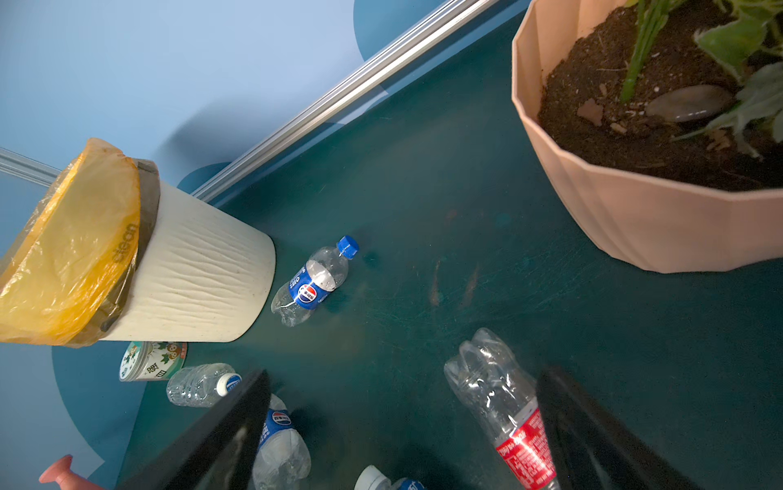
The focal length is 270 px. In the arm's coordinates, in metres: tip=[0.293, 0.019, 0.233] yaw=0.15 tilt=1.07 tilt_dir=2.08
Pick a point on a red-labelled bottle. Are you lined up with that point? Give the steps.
Red-labelled bottle: at (504, 407)
Going straight down, the gripper lands at: (509, 393)
Offset right in the picture ≈ -0.005 m
Offset up in the picture ≈ -0.009 m
Picture right, in the arm's axes = (cos(yaw), sin(yaw)) = (cos(0.15), sin(0.15)) = (0.989, 0.149)
Picture up, in the arm's axes = (-sin(yaw), cos(yaw)) = (-0.149, 0.989)
Move = offset right × picture right + offset up × picture up = -0.005 × (0.989, 0.149) + (-0.009) × (-0.149, 0.989) = (-0.004, -0.010) m
Goal = tip + move = (0.293, 0.019) + (-0.004, -0.010) = (0.289, 0.009) m
Length of the move = √((-0.004)² + (-0.010)²) = 0.011 m
Lined up (within 0.02 m)? 0.011 < 0.02, so yes
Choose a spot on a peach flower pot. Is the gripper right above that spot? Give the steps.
Peach flower pot: at (635, 221)
Going straight down, the gripper lands at: (509, 393)
Offset right in the picture ≈ 0.097 m
Offset up in the picture ≈ 0.077 m
Picture right, in the arm's axes = (cos(yaw), sin(yaw)) = (cos(0.15), sin(0.15)) = (0.989, 0.149)
Picture up, in the arm's axes = (-sin(yaw), cos(yaw)) = (-0.149, 0.989)
Move = offset right × picture right + offset up × picture up = 0.097 × (0.989, 0.149) + 0.077 × (-0.149, 0.989) = (0.084, 0.091) m
Goal = tip + move = (0.293, 0.019) + (0.084, 0.091) = (0.377, 0.110) m
Length of the move = √(0.084² + 0.091²) = 0.124 m
Lined up (within 0.02 m)? 0.124 ≥ 0.02, so no
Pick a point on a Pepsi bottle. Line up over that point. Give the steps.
Pepsi bottle: at (315, 282)
Going straight down, the gripper lands at: (509, 393)
Offset right in the picture ≈ -0.244 m
Offset up in the picture ≈ 0.128 m
Picture right, in the arm's axes = (cos(yaw), sin(yaw)) = (cos(0.15), sin(0.15)) = (0.989, 0.149)
Picture up, in the arm's axes = (-sin(yaw), cos(yaw)) = (-0.149, 0.989)
Move = offset right × picture right + offset up × picture up = -0.244 × (0.989, 0.149) + 0.128 × (-0.149, 0.989) = (-0.260, 0.090) m
Goal = tip + move = (0.293, 0.019) + (-0.260, 0.090) = (0.033, 0.109) m
Length of the move = √((-0.260)² + 0.090²) = 0.275 m
Lined up already (within 0.02 m)? 0.275 ≥ 0.02, so no
